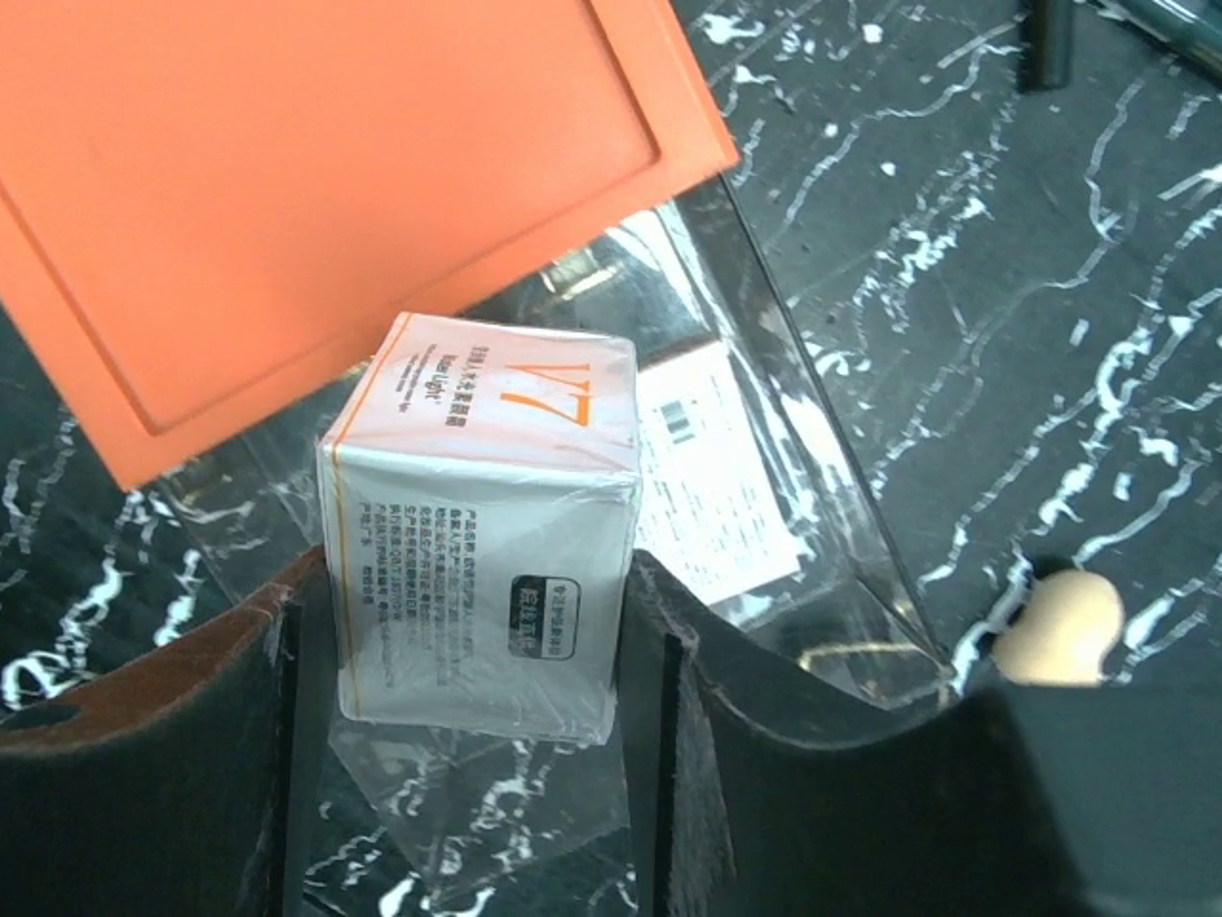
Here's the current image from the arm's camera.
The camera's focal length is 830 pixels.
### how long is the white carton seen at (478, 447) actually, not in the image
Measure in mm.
My estimate is 73 mm.

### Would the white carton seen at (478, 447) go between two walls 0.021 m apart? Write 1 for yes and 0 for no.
0

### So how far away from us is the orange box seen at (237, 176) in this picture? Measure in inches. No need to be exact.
It's roughly 7 in from the lens.

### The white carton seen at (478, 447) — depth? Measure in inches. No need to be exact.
About 5 in.

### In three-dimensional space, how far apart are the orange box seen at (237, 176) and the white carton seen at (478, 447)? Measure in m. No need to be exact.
About 0.10 m apart.

